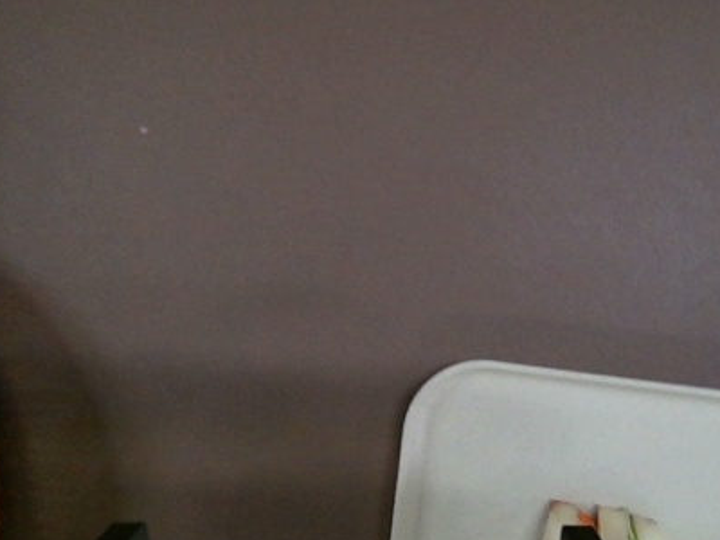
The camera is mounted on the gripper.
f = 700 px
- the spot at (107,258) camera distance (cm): 33.6
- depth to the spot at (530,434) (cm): 29.5
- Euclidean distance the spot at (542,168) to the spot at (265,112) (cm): 12.7
